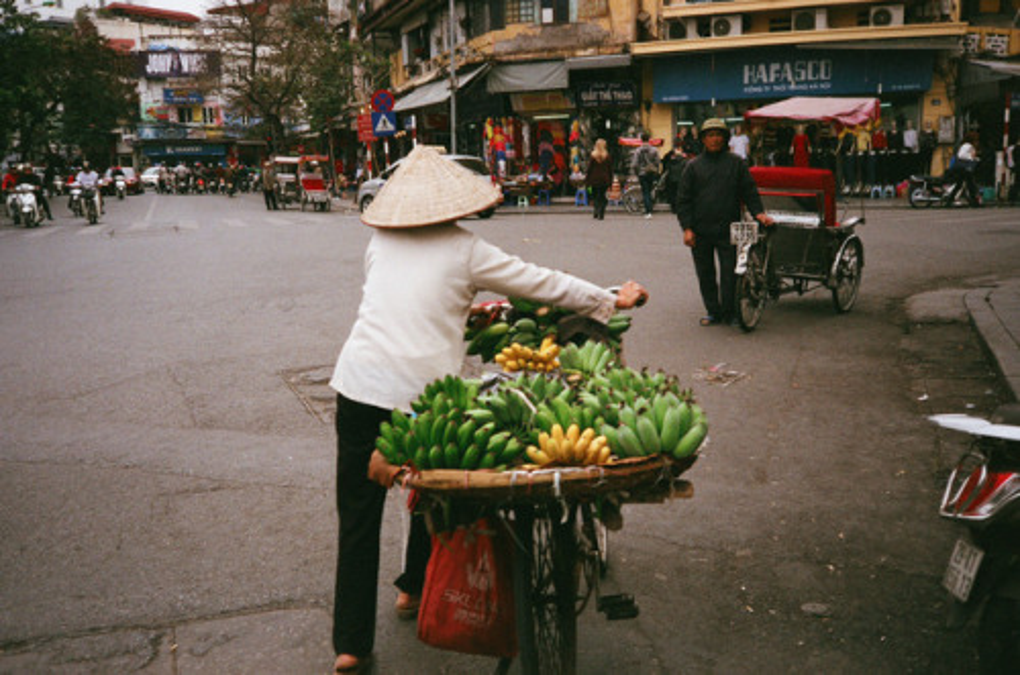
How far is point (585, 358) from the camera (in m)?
3.113
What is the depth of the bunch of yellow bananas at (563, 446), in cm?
238.7
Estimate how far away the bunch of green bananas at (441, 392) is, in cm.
265.9
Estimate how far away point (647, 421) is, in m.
2.438
